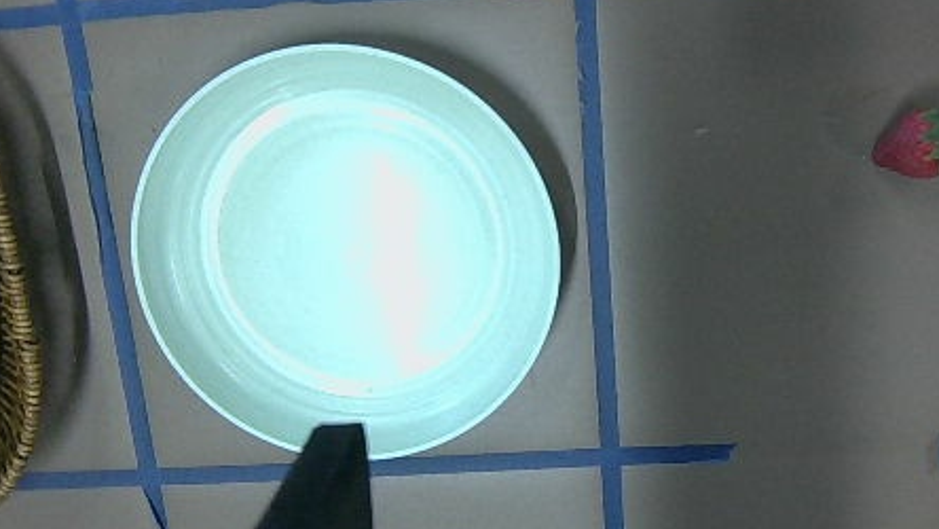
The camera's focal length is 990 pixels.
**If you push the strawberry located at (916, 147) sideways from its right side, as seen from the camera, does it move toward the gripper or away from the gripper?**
toward the gripper

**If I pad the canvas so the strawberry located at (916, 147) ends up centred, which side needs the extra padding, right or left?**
right

